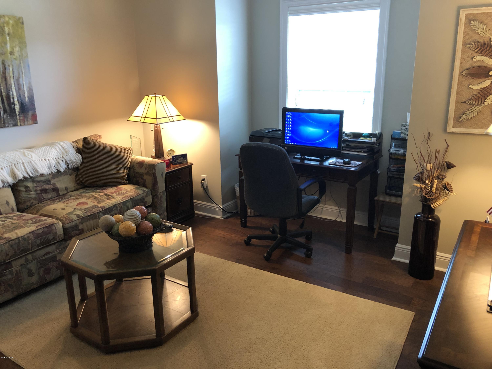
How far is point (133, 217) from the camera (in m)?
2.425
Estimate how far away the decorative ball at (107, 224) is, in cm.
249.6
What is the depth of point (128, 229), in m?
2.345
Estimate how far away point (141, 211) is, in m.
2.568
